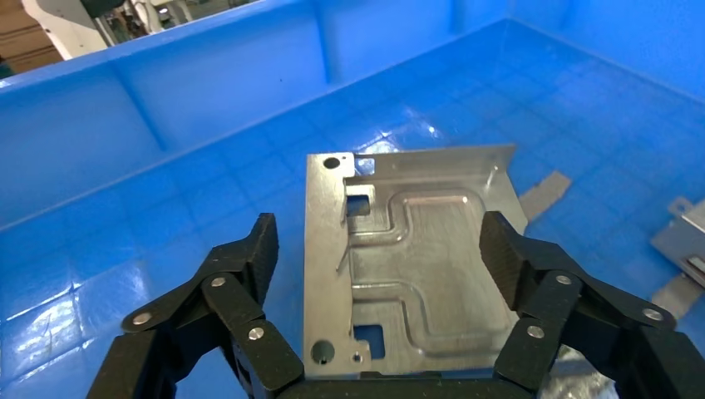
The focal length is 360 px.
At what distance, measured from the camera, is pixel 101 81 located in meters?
0.205

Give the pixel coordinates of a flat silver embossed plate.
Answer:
(416, 266)

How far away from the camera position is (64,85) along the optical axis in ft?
0.645

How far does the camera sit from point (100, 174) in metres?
0.244

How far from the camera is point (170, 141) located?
254mm

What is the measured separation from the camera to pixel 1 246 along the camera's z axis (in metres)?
0.225

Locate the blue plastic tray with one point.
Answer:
(125,92)

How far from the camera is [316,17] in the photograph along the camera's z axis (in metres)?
0.248

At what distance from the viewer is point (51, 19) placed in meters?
1.403

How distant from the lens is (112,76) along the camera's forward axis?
0.206m
